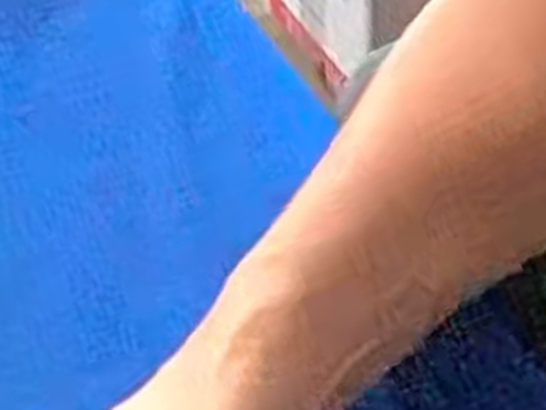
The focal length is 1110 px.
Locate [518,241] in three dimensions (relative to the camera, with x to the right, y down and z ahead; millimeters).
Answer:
(83, 12, 398)

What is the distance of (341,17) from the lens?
1221mm

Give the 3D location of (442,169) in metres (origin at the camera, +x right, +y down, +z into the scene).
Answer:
(0.055, -0.012, 0.378)

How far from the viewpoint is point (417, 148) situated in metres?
0.374

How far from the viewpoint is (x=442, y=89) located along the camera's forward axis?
1.256ft

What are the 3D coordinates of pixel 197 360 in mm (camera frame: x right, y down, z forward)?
(-22, 44, 316)

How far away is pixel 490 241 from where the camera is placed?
391 mm

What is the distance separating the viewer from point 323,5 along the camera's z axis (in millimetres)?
1243

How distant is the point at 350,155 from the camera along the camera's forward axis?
36.6cm

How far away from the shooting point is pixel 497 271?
397 mm

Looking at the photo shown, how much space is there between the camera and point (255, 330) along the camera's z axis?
32.1 centimetres

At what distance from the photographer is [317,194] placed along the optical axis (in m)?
0.356
